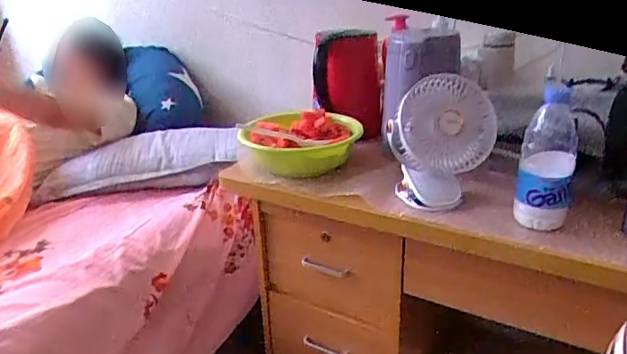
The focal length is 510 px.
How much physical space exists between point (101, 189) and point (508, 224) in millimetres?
1056

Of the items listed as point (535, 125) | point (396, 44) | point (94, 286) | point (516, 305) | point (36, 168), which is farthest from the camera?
point (36, 168)

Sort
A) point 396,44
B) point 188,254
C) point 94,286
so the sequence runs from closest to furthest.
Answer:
1. point 94,286
2. point 396,44
3. point 188,254

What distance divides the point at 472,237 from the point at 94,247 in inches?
30.40

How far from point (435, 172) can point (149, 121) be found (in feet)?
4.010

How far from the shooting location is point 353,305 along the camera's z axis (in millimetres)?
1101

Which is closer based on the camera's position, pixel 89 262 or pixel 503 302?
pixel 503 302

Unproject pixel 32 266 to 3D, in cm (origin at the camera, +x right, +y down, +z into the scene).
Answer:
(-57.4, 18.2, 103.4)

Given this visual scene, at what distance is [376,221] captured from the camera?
2.782 feet

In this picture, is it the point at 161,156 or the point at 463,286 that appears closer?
the point at 463,286

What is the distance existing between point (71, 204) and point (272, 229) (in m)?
0.617

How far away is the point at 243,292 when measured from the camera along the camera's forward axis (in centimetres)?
132.9

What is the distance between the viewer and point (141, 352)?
1085 millimetres

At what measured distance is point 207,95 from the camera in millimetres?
2012

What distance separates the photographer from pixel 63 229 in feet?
3.873

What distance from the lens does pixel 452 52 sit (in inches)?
41.80

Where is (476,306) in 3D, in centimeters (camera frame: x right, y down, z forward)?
(27.6, 21.9, 85.9)

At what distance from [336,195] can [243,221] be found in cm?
53.6

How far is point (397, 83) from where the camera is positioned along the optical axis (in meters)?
1.049

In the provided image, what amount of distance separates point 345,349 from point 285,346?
0.508 feet

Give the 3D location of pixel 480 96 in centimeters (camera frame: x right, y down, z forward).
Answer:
(28.9, -13.9, 87.3)

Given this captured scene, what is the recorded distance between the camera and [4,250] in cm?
113.0

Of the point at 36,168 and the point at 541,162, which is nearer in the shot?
the point at 541,162
